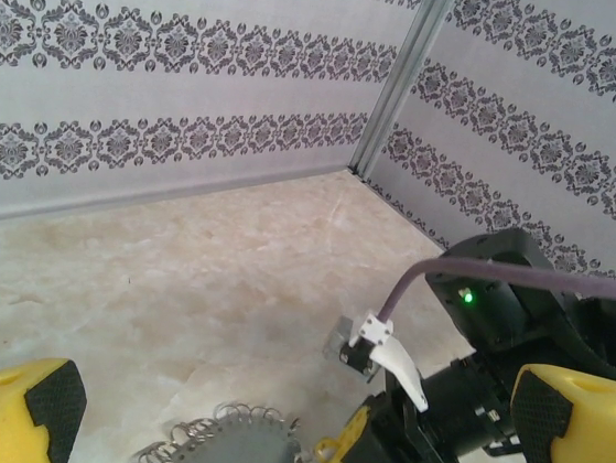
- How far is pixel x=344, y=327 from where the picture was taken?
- about 322mm
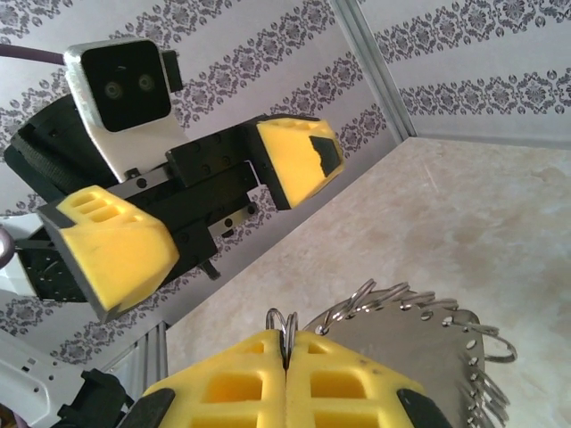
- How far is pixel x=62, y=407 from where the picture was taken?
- about 414mm
